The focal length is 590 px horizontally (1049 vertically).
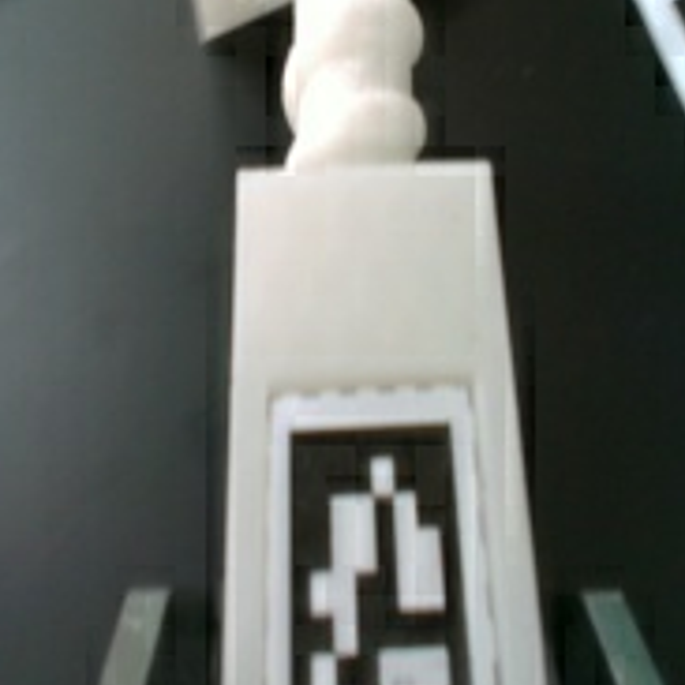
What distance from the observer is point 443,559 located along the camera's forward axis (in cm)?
10.0

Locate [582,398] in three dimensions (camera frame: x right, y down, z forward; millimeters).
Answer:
(68, 9, 170)

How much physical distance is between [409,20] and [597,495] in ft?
0.292

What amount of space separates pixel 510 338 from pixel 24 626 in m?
0.139

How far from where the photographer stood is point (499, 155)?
19.1 centimetres

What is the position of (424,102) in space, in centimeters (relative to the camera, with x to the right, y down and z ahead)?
(2.7, -4.5, 19.7)

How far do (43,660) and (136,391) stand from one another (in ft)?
0.147

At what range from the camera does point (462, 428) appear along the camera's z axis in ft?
0.342

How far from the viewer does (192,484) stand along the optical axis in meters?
0.161

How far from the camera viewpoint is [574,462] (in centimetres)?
16.5

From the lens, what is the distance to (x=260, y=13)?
20.5cm

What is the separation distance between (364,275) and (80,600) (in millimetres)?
95

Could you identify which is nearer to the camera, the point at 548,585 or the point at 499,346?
the point at 499,346

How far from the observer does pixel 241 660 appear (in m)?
0.098

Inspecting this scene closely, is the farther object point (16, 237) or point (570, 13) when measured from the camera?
point (570, 13)

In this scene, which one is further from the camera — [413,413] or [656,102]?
[656,102]

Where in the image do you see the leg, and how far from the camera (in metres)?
(376, 320), 0.107 metres

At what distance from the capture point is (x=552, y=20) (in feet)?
0.678
